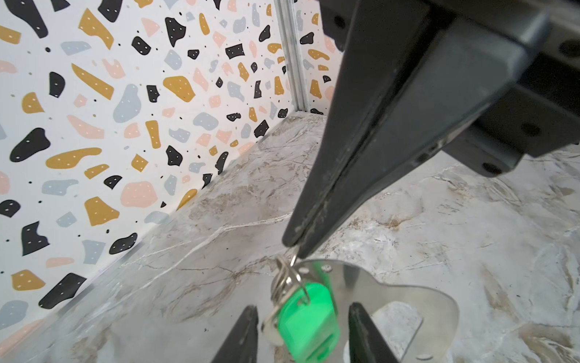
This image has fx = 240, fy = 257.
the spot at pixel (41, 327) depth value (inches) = 15.4
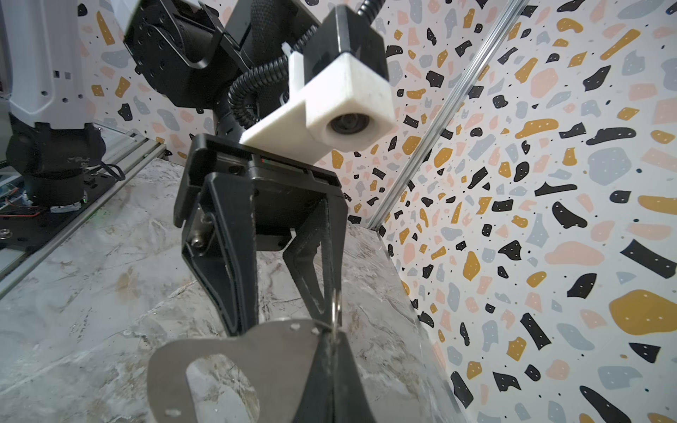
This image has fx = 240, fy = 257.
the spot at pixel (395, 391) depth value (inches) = 17.0
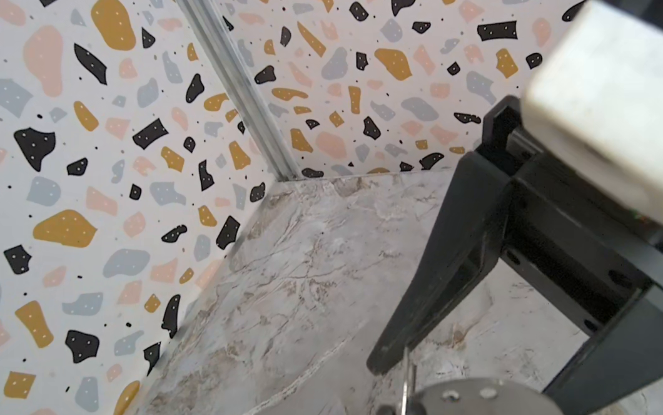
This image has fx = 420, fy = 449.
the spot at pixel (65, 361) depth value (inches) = 21.1
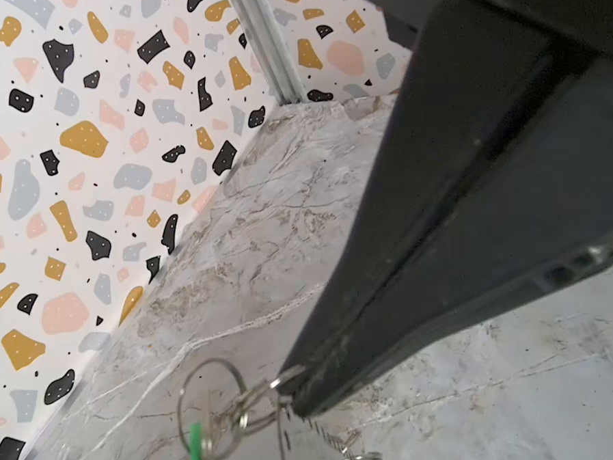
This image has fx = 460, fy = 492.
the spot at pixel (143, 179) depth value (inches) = 24.0
